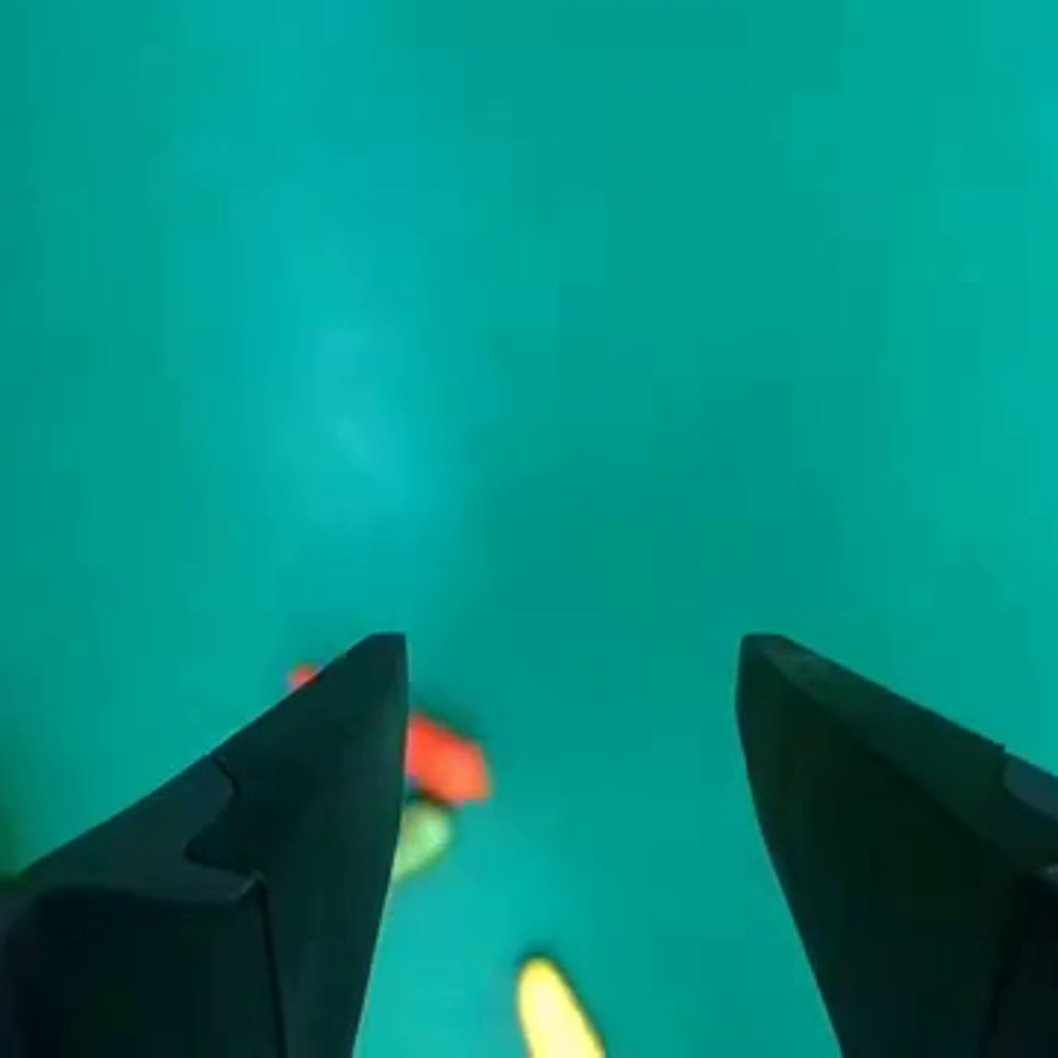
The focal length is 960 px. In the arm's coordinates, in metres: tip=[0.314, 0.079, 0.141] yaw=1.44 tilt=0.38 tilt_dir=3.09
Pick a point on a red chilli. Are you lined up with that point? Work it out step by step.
Red chilli: at (433, 756)
Going straight down, the gripper lands at: (564, 601)
Gap right in the image ~ -0.033 m
Gap up in the image ~ -0.040 m
Image right, in the arm's axes = (cos(yaw), sin(yaw)) = (cos(1.44), sin(1.44)) = (0.130, 0.991)
Image up, in the arm's axes = (-sin(yaw), cos(yaw)) = (-0.991, 0.130)
Move = gap right * image right + gap up * image up = -0.033 * (0.130, 0.991) + (-0.040) * (-0.991, 0.130) = (0.035, -0.038) m
Goal = tip + move = (0.314, 0.079) + (0.035, -0.038) = (0.349, 0.041) m
Distance to move = sqrt(0.035**2 + (-0.038)**2) = 0.052 m
Lined up (within 0.02 m)? 0.052 >= 0.02, so no
